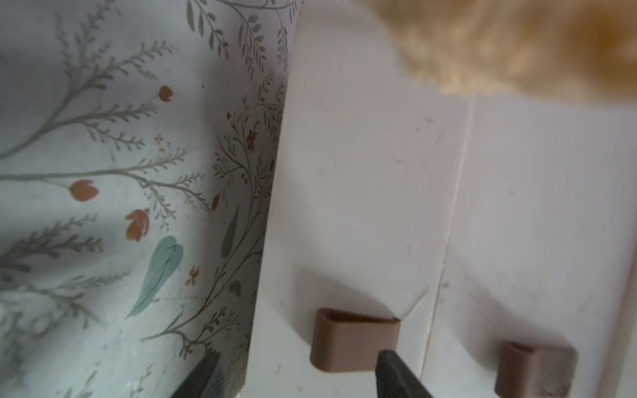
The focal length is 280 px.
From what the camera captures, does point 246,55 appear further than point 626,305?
Yes

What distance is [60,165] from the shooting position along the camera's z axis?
0.074m

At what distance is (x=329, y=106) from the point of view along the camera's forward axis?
9.7 cm

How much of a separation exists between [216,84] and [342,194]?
0.084 metres

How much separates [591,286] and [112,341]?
0.175m

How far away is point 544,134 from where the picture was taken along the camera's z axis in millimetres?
99

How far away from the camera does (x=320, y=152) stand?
0.099m

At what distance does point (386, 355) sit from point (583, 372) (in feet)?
0.263

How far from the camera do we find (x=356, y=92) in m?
0.096

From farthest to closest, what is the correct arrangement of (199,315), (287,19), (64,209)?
(287,19) → (199,315) → (64,209)

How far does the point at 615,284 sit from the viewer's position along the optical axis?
0.104 metres

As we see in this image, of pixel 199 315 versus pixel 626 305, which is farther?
pixel 199 315

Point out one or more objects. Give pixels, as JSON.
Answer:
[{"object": "brown drawer handle", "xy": [354, 343]}]

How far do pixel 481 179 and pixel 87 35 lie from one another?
0.424ft

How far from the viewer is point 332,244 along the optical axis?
0.329 feet

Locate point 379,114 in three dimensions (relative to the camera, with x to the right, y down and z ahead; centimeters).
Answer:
(2.0, -2.7, 9.7)

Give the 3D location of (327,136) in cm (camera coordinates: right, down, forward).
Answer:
(0.3, -2.1, 9.8)

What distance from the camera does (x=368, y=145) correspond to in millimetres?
98
